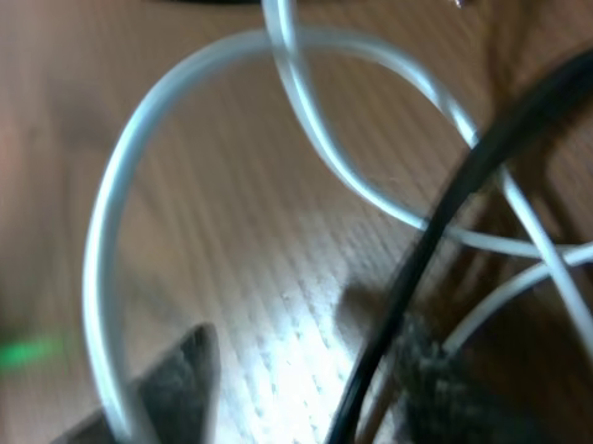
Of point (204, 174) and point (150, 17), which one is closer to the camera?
point (204, 174)

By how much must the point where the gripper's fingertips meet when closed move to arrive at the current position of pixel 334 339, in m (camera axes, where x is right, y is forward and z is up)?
(0.012, 0.028, -0.002)

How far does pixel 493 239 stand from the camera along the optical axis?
10.1 centimetres

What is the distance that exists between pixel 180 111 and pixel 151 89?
2.2 centimetres

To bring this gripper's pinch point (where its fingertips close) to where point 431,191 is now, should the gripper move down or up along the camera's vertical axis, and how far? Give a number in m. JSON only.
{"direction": "up", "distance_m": 0.043}

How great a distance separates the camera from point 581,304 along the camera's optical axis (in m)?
0.091

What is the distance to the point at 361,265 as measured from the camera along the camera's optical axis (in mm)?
120

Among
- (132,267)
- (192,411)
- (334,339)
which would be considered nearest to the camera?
(192,411)

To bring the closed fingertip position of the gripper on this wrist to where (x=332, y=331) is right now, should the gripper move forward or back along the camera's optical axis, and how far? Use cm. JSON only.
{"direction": "forward", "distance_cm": 2.9}

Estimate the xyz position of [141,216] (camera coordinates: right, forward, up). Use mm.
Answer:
(-68, 174, 2)

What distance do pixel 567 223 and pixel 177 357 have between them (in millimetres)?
92

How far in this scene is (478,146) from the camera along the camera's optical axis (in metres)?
0.104

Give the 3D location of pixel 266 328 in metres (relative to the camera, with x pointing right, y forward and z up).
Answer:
(-0.010, 0.137, -0.036)

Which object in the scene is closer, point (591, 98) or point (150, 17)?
point (591, 98)

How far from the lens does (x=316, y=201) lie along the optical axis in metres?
0.129

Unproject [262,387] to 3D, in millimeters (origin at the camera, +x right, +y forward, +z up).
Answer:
(-12, 136, -56)

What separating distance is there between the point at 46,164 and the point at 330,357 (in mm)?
191

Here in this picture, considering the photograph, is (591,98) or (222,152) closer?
(591,98)

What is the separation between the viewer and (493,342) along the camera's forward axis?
0.100 meters

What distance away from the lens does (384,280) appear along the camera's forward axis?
4.56 inches

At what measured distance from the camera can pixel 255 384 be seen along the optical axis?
0.451 feet

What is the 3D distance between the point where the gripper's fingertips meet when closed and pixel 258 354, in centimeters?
4.6

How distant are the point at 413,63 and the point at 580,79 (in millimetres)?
41

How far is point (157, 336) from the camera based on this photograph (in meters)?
0.165

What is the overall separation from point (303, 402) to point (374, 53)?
0.111 m

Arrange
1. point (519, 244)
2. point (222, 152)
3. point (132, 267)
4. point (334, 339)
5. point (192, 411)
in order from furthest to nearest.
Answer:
point (132, 267) > point (222, 152) > point (334, 339) > point (519, 244) > point (192, 411)

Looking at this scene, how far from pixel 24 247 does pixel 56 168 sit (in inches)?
2.10
